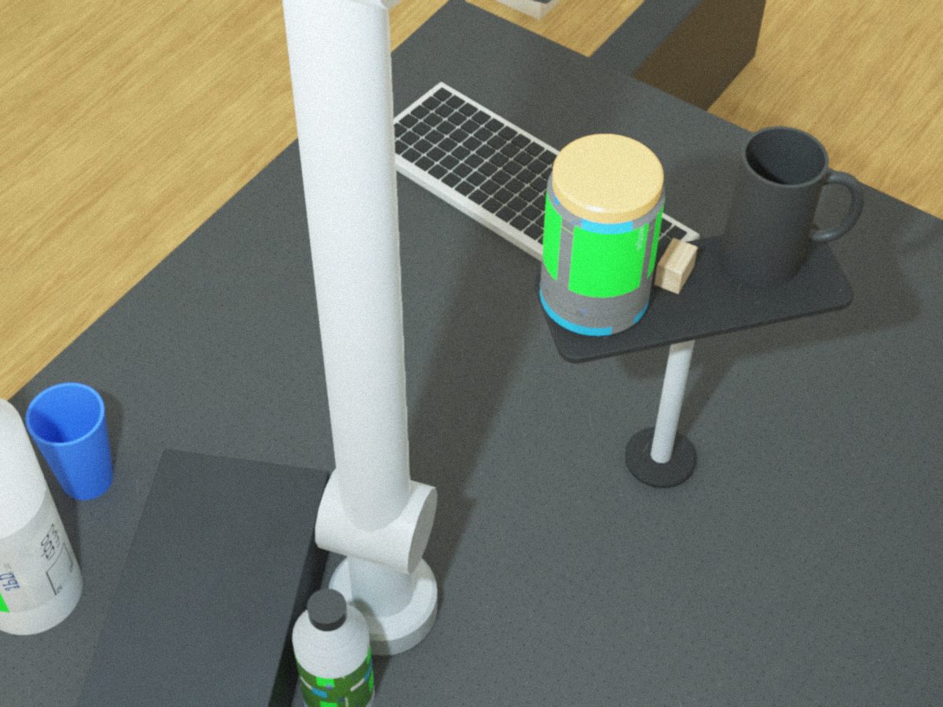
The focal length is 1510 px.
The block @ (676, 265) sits 1.2m from the camera.
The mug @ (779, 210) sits 1.1m from the camera.
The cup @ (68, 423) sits 1.4m from the camera.
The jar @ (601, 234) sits 1.1m from the camera.
